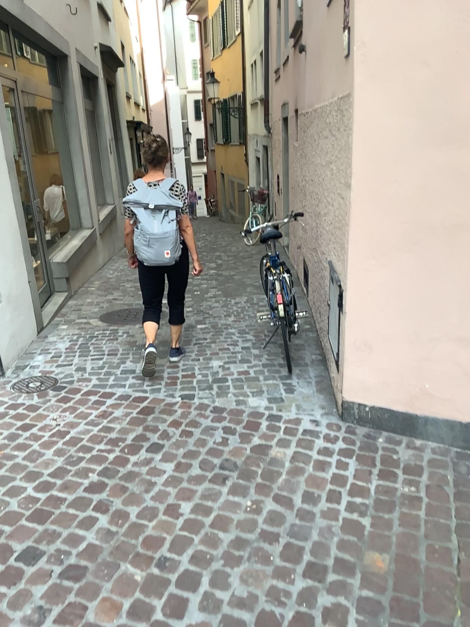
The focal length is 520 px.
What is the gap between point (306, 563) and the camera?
1928 millimetres

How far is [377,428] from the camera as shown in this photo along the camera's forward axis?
107 inches

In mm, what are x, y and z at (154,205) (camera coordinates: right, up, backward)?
(-497, 628, -3234)

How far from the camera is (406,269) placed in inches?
98.0

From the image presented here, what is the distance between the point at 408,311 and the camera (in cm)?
255

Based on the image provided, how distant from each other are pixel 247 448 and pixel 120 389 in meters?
1.01

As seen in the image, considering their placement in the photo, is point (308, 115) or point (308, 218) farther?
point (308, 218)

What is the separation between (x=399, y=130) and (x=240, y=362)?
1881mm

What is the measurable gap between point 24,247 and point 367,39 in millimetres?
3124

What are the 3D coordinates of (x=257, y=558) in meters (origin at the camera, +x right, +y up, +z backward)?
(0.09, -0.94, -1.95)

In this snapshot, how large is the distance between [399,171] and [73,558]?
2.11m

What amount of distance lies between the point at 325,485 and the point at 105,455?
1.07 meters

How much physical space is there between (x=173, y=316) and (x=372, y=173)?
72.6 inches

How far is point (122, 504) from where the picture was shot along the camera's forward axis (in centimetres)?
223

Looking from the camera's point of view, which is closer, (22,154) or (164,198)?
(164,198)

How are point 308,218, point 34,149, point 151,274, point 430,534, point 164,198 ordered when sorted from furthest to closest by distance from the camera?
point 34,149 > point 308,218 > point 151,274 > point 164,198 > point 430,534

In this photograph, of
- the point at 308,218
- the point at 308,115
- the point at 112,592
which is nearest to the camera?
the point at 112,592

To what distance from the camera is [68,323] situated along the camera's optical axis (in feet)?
14.8

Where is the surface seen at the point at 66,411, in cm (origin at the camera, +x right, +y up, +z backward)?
(-96, -60, -296)

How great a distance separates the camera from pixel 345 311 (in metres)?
2.68

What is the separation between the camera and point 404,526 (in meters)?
2.09

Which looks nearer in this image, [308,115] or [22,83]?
[308,115]

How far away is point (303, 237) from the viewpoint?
4391 mm
